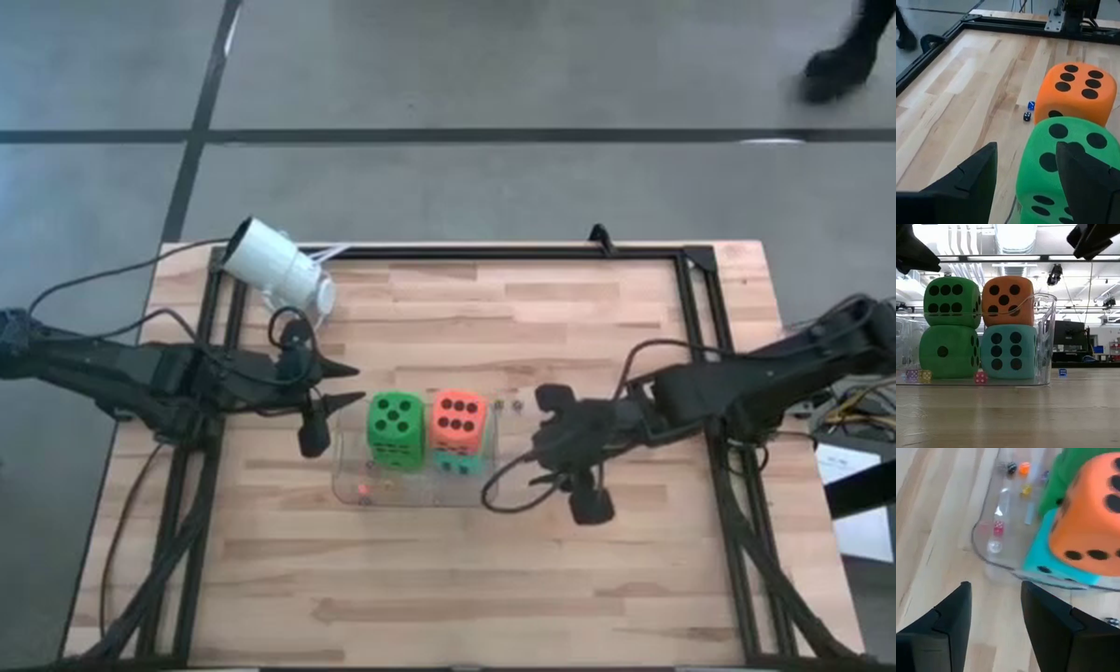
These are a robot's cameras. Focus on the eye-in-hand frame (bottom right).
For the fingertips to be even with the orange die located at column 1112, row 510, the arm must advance 4.8 centimetres.
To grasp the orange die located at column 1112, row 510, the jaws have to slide right.
